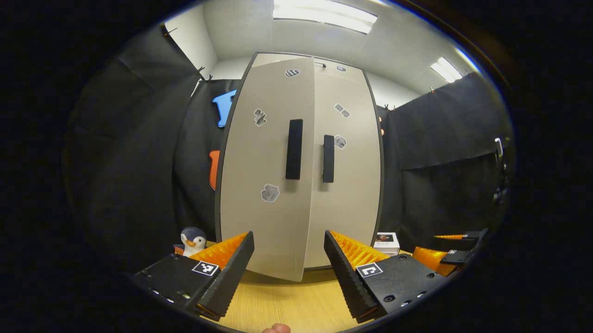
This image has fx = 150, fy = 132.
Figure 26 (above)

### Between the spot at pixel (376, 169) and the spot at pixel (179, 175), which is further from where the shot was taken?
The spot at pixel (179, 175) is further away.

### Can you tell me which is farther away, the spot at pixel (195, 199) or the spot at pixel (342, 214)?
Probably the spot at pixel (195, 199).

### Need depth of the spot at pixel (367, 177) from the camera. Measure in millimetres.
Approximately 431 mm.

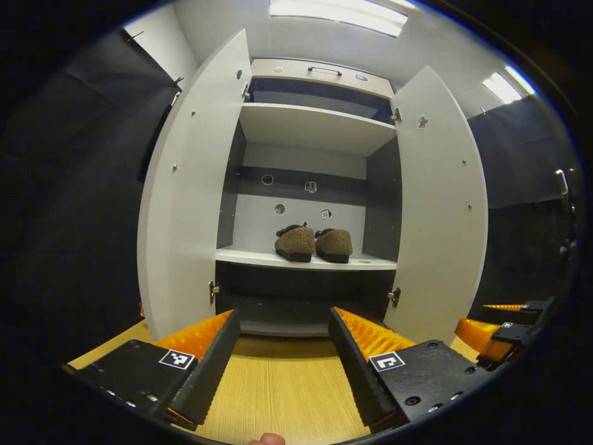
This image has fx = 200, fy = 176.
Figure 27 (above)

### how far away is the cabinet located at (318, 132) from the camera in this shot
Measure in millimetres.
I'd estimate 571 mm.

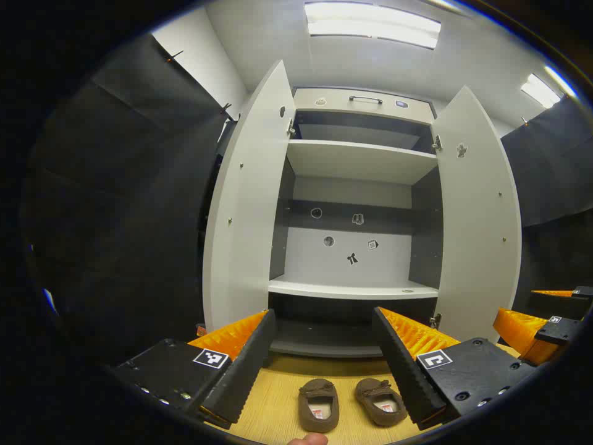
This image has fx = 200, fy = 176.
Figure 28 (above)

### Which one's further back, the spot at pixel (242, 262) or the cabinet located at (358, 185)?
That would be the cabinet located at (358, 185).

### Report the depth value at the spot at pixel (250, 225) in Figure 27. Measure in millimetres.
It's roughly 684 mm from the lens.

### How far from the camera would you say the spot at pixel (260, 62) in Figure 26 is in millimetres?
Looks like 451 mm.

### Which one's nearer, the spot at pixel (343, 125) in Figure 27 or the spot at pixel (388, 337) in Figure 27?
The spot at pixel (388, 337) in Figure 27 is the nearer one.

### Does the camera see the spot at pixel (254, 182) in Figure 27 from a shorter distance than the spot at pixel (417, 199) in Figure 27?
Nope

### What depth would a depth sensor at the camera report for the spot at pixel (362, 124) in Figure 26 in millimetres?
It's 449 mm away.

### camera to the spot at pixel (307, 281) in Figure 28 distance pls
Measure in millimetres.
Somewhere near 709 mm.

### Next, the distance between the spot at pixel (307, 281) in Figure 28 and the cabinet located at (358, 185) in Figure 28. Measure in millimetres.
About 455 mm apart.

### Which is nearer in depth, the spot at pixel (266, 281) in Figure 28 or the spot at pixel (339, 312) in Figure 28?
The spot at pixel (266, 281) in Figure 28 is closer.

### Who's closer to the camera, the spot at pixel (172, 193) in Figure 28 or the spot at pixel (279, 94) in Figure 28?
The spot at pixel (279, 94) in Figure 28 sits closer.

